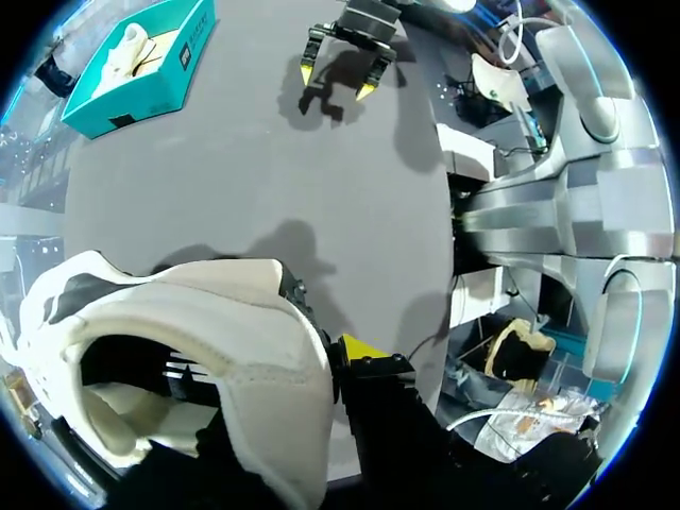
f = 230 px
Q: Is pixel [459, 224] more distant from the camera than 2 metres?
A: Nope
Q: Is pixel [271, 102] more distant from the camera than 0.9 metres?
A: Nope
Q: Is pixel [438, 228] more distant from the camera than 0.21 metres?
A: Yep
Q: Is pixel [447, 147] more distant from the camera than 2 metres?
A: Nope
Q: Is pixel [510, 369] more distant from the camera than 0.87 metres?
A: Yep
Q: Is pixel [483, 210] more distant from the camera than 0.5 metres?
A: Yep
